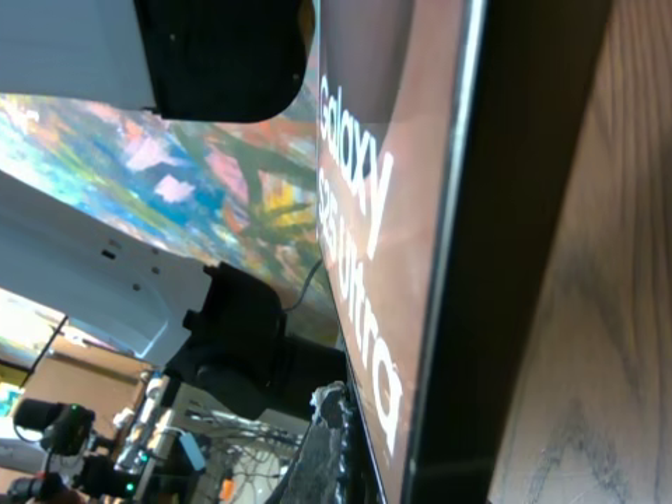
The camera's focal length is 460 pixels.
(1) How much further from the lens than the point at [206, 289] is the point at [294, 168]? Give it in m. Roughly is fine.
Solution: 0.76
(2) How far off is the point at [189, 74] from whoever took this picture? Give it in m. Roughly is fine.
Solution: 0.18
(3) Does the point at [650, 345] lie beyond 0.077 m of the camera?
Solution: Yes.
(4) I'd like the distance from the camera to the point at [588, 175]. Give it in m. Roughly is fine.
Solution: 0.27
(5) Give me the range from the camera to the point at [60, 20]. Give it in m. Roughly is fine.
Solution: 0.17
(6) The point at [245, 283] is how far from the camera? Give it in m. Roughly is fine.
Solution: 0.34
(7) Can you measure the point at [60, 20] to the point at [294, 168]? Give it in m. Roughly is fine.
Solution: 0.92
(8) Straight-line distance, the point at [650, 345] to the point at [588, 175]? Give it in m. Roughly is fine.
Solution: 0.12
